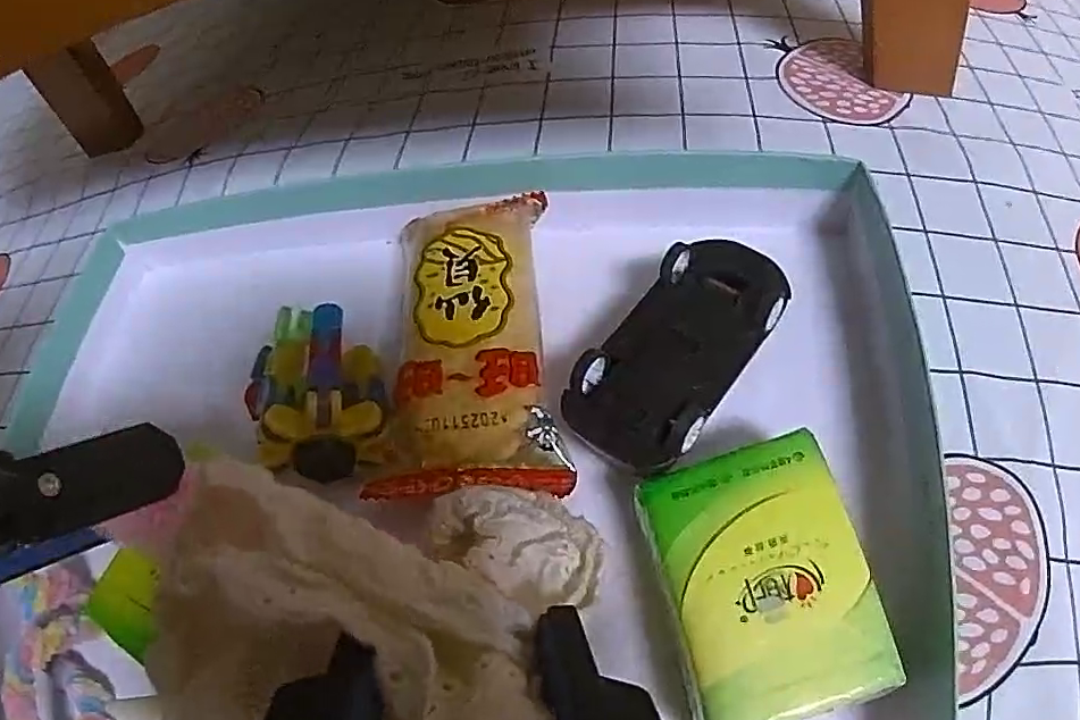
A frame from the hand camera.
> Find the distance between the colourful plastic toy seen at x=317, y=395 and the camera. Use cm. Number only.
18.2
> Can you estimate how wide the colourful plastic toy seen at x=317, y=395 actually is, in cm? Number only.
3.8
